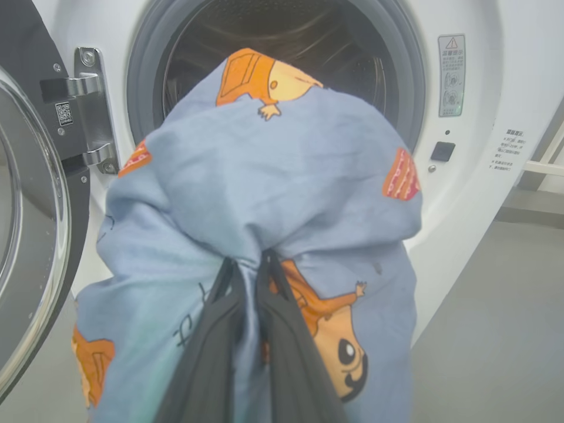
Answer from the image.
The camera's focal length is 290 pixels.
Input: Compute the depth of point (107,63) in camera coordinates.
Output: 10.3 inches
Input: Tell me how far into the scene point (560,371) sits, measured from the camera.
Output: 24.5 inches
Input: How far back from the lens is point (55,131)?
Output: 9.0 inches
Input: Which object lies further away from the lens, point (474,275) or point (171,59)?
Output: point (474,275)
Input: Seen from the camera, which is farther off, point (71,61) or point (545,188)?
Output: point (545,188)
